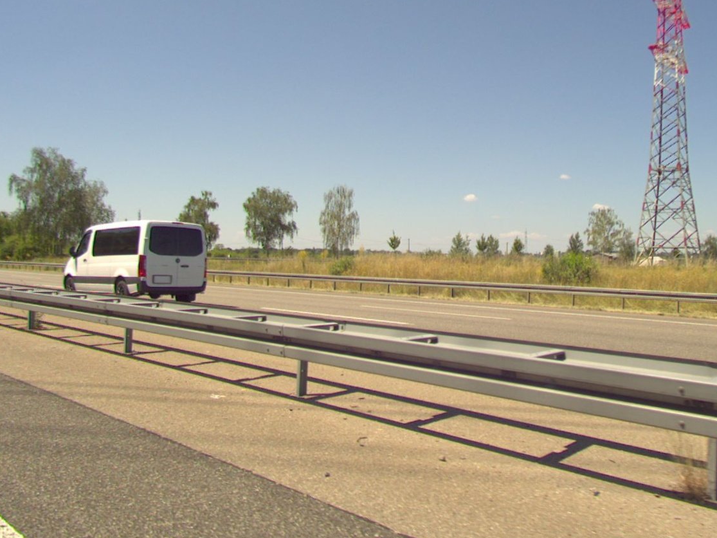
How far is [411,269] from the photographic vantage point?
36.0m

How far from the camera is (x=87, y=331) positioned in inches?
492

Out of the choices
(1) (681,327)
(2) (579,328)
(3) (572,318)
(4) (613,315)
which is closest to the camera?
(2) (579,328)

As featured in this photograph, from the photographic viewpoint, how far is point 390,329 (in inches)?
553

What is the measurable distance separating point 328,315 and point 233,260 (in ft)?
10.2

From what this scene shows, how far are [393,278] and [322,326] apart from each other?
2089cm

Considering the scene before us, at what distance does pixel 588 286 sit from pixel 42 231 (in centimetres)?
7604

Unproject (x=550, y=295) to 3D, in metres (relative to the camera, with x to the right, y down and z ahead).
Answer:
(7.41, 0.98, 24.23)

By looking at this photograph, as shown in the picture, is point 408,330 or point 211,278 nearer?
point 408,330

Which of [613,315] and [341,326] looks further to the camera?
[613,315]

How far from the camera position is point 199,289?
15597 mm

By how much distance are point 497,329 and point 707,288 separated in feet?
46.2

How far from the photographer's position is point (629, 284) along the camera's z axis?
26.0 m

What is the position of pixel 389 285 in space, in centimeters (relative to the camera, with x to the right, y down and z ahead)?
(153, 74, 3067)

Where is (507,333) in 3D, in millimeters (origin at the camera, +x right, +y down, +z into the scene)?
(3184, 1324, 13502)

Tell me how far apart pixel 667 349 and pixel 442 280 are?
21916 mm

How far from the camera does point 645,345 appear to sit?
37.4 ft

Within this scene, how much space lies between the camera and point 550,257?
28176 millimetres

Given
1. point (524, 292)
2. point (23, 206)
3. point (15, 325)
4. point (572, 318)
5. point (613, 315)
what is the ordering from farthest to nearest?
point (23, 206) → point (524, 292) → point (613, 315) → point (572, 318) → point (15, 325)

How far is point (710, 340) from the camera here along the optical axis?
1282 cm

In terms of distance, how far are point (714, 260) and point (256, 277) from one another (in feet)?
60.5

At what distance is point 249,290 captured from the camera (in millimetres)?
16534

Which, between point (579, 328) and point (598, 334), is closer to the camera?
point (598, 334)
